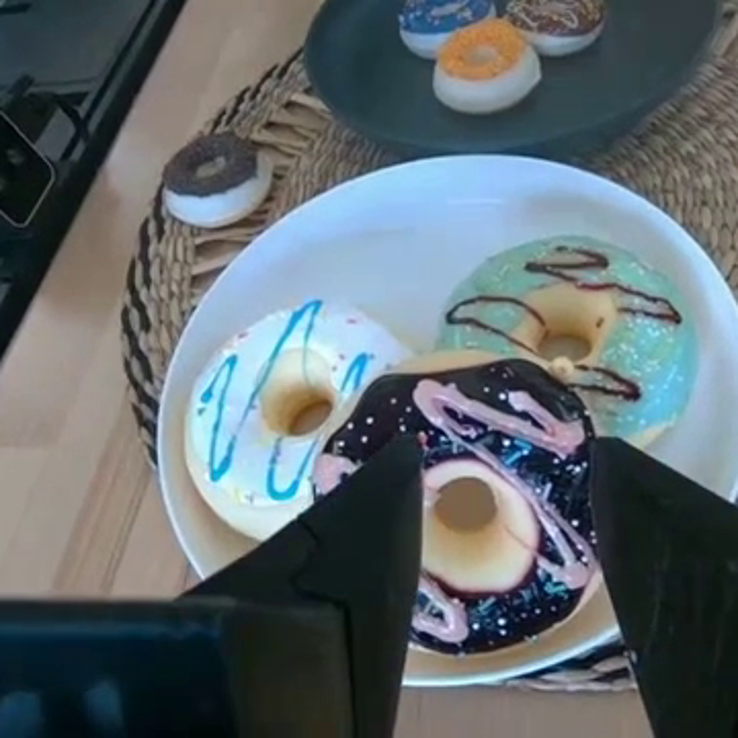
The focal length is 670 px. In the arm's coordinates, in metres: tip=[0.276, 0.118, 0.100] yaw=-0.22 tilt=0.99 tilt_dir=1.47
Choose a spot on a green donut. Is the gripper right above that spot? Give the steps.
Green donut: pixel (570, 339)
Where the gripper would land: (536, 600)
Offset right in the image ≈ 0.017 m
Offset up in the image ≈ 0.088 m
Image right, in the arm's axes = (cos(yaw), sin(yaw)) = (cos(-0.22), sin(-0.22)) = (0.976, -0.218)
Image up, in the arm's axes = (-sin(yaw), cos(yaw)) = (0.218, 0.976)
Move = offset right * image right + offset up * image up = 0.017 * (0.976, -0.218) + 0.088 * (0.218, 0.976) = (0.036, 0.082) m
New position = tip + move = (0.276, 0.118) + (0.036, 0.082) = (0.312, 0.200) m
Length of the move = sqrt(0.036^2 + 0.082^2) = 0.090 m
Lined up (within 0.02 m)? 0.090 >= 0.02, so no
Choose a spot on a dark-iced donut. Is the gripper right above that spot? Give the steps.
Dark-iced donut: pixel (472, 513)
Where the gripper would land: (536, 600)
Offset right in the image ≈ -0.014 m
Offset up in the image ≈ 0.020 m
Image right, in the arm's axes = (cos(yaw), sin(yaw)) = (cos(-0.22), sin(-0.22)) = (0.976, -0.218)
Image up, in the arm's axes = (-sin(yaw), cos(yaw)) = (0.218, 0.976)
Move = offset right * image right + offset up * image up = -0.014 * (0.976, -0.218) + 0.020 * (0.218, 0.976) = (-0.009, 0.023) m
New position = tip + move = (0.276, 0.118) + (-0.009, 0.023) = (0.267, 0.141) m
Length of the move = sqrt((-0.009)^2 + 0.023^2) = 0.025 m
Lined up (within 0.02 m)? 0.025 >= 0.02, so no
